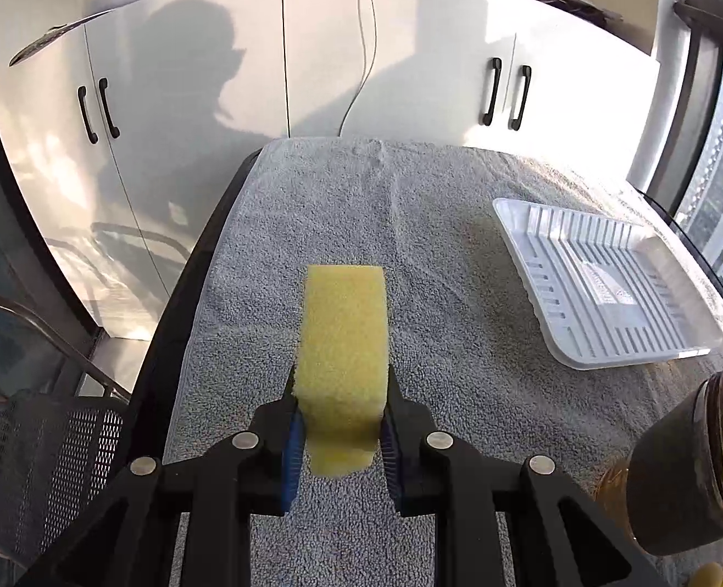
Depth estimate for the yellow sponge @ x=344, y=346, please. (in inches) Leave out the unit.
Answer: 3.9
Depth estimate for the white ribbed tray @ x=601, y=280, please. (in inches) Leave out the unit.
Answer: 11.2
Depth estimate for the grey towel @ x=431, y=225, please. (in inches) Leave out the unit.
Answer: 12.7
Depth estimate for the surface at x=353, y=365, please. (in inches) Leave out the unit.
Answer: 3.8
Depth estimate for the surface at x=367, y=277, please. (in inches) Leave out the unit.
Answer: 4.4
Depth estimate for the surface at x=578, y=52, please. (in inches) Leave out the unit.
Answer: 15.8
